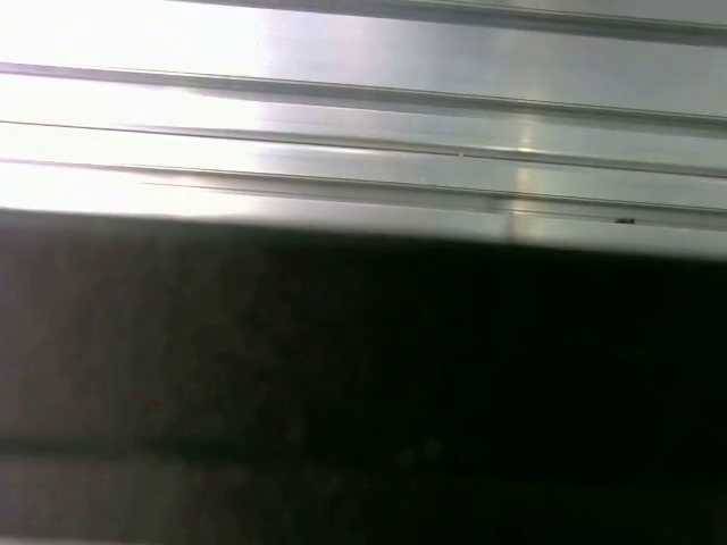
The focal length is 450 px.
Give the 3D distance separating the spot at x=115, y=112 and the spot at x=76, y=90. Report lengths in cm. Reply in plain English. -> Going straight from the spot at x=115, y=112 to the spot at x=76, y=90 covers 1.9 centimeters.
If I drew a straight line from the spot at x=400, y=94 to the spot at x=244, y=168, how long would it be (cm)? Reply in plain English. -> The 3D distance between the spot at x=400, y=94 and the spot at x=244, y=168 comes to 7.4 centimeters.
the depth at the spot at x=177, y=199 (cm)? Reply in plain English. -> The spot at x=177, y=199 sits 19.0 centimeters from the camera.
